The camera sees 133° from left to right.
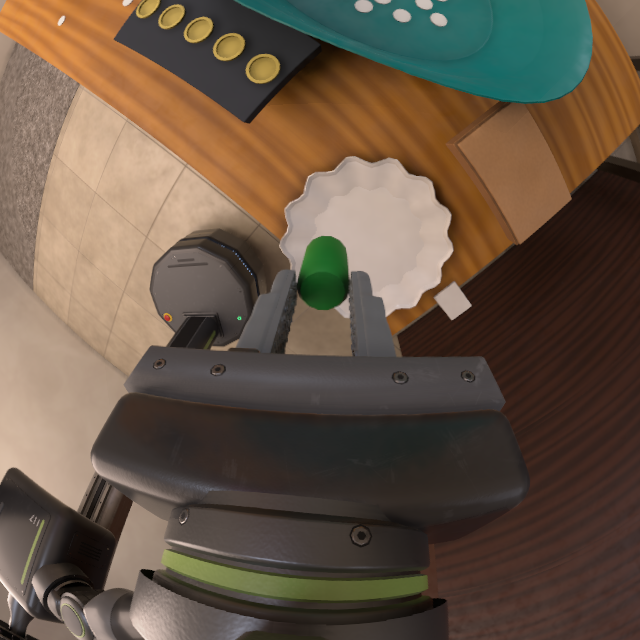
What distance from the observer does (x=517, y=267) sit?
1010 millimetres

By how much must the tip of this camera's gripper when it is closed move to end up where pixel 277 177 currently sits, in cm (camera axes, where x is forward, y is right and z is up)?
(21.7, -6.7, 19.7)

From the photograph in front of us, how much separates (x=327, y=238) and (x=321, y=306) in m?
0.056

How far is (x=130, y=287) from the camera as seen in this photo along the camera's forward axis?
138.4cm

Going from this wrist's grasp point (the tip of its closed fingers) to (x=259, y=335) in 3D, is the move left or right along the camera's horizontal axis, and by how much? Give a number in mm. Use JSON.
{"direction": "left", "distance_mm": 26}

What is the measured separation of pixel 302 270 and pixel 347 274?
27 millimetres

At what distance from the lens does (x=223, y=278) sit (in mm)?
1029

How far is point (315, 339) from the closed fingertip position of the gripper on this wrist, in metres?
1.349

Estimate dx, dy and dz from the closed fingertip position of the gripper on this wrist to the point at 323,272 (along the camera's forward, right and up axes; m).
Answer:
(-0.012, 0.000, 0.006)

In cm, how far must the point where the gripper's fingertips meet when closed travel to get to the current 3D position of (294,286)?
1.9

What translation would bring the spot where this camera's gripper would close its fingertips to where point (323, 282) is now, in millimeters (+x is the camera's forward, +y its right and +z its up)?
(-9, 0, 0)

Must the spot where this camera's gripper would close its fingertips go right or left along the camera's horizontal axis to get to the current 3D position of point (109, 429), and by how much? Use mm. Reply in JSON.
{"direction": "left", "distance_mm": 56}

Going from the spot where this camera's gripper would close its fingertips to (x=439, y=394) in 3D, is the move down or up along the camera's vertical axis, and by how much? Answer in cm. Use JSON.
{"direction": "down", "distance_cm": 4.0}

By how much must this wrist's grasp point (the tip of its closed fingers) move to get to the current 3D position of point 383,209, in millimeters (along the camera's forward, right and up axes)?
(231, 96, 149)

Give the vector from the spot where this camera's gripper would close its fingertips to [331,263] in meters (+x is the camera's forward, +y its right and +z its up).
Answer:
(-0.008, 0.005, 0.011)

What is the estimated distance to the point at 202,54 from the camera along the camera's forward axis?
211 millimetres

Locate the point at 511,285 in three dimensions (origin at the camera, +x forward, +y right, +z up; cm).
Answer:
(99.1, 83.1, 15.0)

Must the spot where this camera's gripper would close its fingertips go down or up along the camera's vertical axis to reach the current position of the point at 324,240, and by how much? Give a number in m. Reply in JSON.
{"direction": "up", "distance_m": 0.034}

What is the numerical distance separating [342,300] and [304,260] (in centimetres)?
3.7

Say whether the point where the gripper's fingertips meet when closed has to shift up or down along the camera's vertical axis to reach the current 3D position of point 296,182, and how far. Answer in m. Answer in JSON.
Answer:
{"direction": "up", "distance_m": 0.188}
